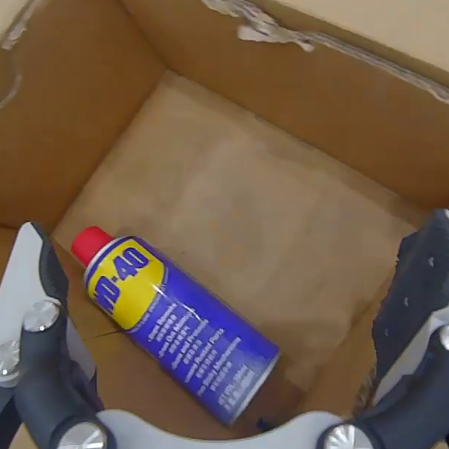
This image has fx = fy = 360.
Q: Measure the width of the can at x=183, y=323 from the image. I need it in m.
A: 0.063
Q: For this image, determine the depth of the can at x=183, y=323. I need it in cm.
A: 25.4
